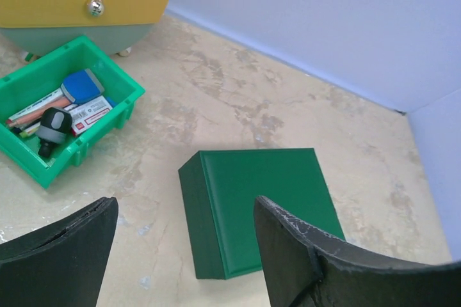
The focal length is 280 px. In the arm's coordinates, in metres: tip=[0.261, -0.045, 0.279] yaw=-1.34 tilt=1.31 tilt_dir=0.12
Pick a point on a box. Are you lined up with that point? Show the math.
Box: pixel (33, 81)
Where the gripper would land if it went straight down: (111, 255)
Error right in the image ~ -0.136 m
Error up in the image ~ 0.203 m
Image right, in the arm's axes = (cos(yaw), sin(yaw)) = (cos(-1.34), sin(-1.34)) = (0.229, -0.973)
Image up, in the arm's axes = (-sin(yaw), cos(yaw)) = (0.973, 0.229)
Move = error right * image right + error up * image up = -0.136 * (0.229, -0.973) + 0.203 * (0.973, 0.229) = (0.166, 0.179) m
New position = tip + move = (0.261, -0.045) + (0.166, 0.179) = (0.427, 0.134) m
Distance to move = sqrt(0.166**2 + 0.179**2) = 0.244 m
Lined up (within 0.02 m)? 0.244 >= 0.02, so no
